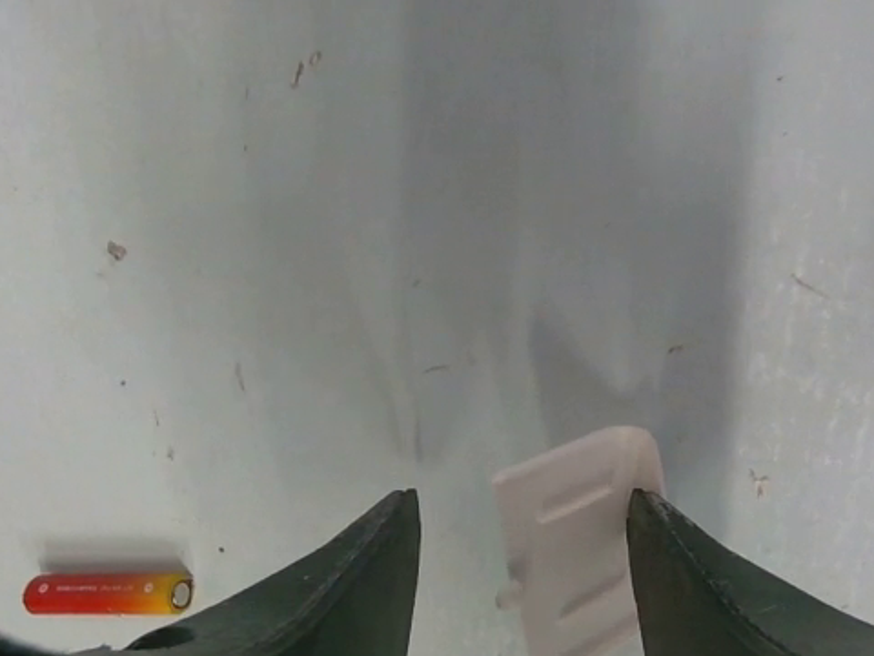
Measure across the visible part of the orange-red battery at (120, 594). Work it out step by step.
True size ~ 4.4 cm
Edge pixels: (24, 594), (192, 594)
Size in the image = 192 - 24 = 168 px
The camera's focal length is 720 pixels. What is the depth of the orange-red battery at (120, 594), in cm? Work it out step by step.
Distance from the camera = focal length * true size / size in the image = 720 * 4.4 / 168 = 18.9 cm
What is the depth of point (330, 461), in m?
0.16
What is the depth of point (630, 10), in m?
0.12
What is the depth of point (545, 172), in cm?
13.0
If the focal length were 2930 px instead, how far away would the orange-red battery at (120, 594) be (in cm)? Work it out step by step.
Distance from the camera = focal length * true size / size in the image = 2930 * 4.4 / 168 = 76.7 cm
